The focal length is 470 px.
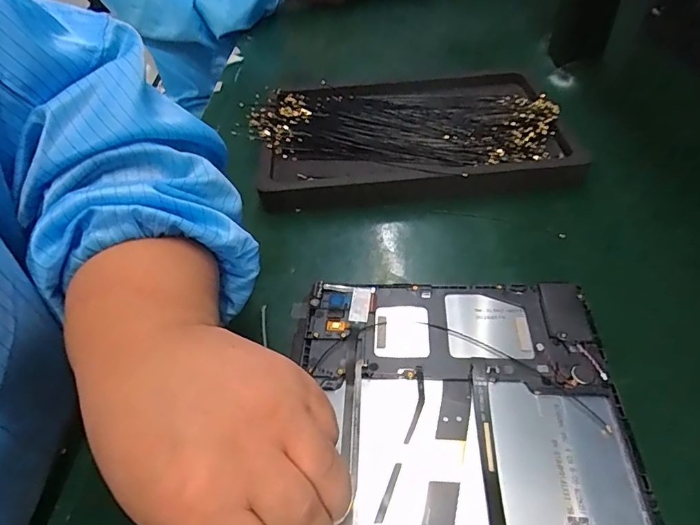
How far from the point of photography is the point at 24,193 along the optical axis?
0.691 ft

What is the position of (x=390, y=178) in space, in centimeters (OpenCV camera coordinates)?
(3.0, -6.2, 34.9)

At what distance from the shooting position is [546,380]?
220mm

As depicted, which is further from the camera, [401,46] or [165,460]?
[401,46]

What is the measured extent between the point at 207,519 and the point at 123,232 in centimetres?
12.0

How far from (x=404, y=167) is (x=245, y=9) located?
1.258 ft

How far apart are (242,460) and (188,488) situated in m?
0.018

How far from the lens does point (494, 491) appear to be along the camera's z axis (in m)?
0.192

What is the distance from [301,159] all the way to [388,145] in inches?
2.81

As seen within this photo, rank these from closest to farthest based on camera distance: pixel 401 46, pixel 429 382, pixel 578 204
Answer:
1. pixel 429 382
2. pixel 578 204
3. pixel 401 46

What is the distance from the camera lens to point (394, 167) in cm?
36.0

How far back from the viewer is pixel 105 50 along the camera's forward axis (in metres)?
0.234

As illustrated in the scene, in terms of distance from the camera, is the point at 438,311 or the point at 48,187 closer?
the point at 48,187

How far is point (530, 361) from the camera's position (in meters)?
0.227

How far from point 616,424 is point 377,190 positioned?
0.693 ft

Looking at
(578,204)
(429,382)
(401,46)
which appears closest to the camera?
(429,382)

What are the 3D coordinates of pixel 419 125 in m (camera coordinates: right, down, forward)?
(0.057, -0.112, 0.387)

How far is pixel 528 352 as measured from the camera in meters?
0.231

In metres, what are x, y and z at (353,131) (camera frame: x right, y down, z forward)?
(0.003, -0.108, 0.388)

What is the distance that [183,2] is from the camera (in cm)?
58.5

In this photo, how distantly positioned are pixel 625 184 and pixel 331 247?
226 millimetres

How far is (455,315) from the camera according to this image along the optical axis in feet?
0.825

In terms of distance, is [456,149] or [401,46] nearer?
[456,149]
